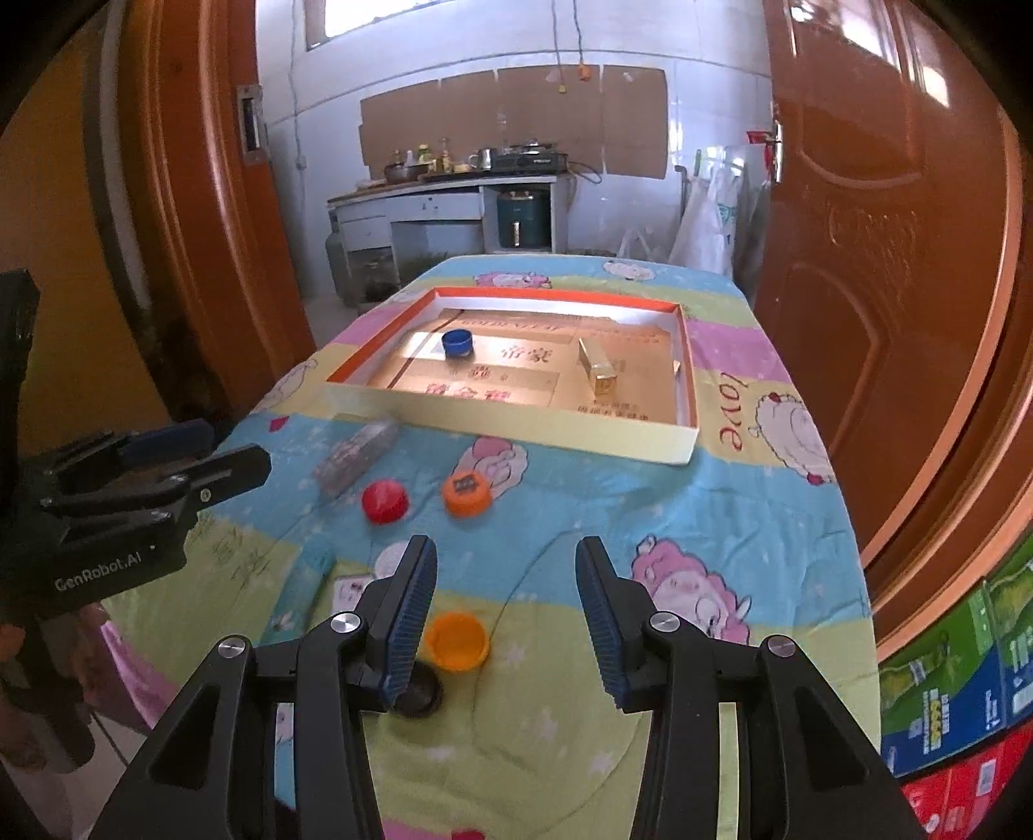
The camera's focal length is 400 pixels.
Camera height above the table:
19.2 centimeters.
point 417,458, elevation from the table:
0.0 centimeters.
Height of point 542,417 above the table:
2.5 centimeters.
